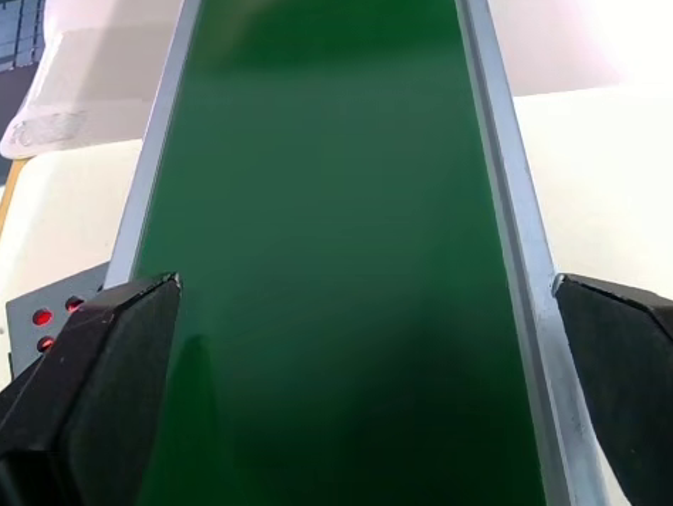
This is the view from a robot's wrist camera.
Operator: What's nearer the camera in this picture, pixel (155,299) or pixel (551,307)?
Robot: Should be pixel (155,299).
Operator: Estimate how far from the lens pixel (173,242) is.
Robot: 126 millimeters or so.
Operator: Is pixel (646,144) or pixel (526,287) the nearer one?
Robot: Pixel (526,287) is closer to the camera.
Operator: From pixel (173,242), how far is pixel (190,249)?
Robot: Roughly 5 millimeters.
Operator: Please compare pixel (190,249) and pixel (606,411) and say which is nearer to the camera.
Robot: Pixel (606,411) is closer.
